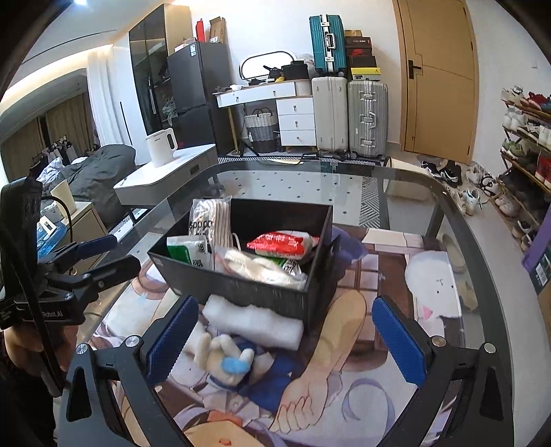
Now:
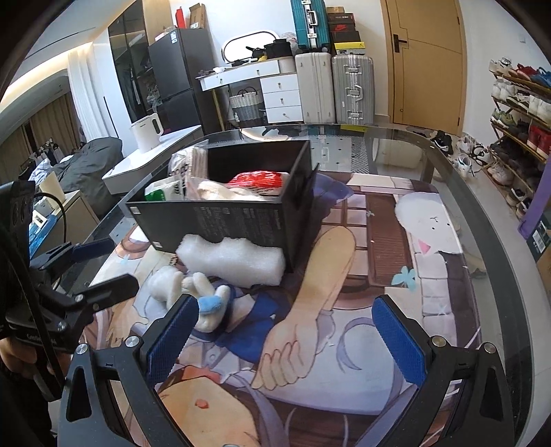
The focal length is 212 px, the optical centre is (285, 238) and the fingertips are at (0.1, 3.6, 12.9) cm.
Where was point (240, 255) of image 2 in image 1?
[265, 325]
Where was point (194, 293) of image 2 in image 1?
[220, 351]
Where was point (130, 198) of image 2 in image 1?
[151, 249]
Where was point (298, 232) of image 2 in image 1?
[316, 299]
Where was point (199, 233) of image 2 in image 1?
[224, 295]
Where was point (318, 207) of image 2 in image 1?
[334, 269]
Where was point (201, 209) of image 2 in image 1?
[229, 281]
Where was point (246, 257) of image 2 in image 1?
[270, 327]
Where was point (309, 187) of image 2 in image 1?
[331, 258]
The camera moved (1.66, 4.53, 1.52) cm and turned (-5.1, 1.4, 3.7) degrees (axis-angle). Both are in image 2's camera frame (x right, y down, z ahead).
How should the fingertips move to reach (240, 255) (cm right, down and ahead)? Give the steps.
Match in image 1: (265, 325)
Lens distortion: too large to triangulate
Depth by eye ≈ 15.3 cm
Right of the camera = (x − centre x) × depth / focal length = (240 − 285) × 15.3 / 212 = -3.2 cm
Down from the camera = (y − centre y) × depth / focal length = (255 − 238) × 15.3 / 212 = 1.2 cm
Offset = (right, down, depth) − fingertips = (-3.2, 1.2, 15.3) − (0.1, 3.6, 12.9) = (-3.3, -2.4, 2.4) cm
Between the fingers? no
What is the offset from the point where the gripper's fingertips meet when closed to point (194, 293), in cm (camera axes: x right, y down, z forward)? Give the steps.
Match in image 1: (220, 351)
Lens distortion: too large to triangulate
Depth by eye ≈ 15.0 cm
Right of the camera ≈ -7.1 cm
Down from the camera ≈ 4.3 cm
Offset = (right, down, depth) − fingertips = (-7.1, 4.3, 15.0) − (0.1, 3.6, 12.9) = (-7.2, 0.7, 2.1) cm
Between the fingers? no
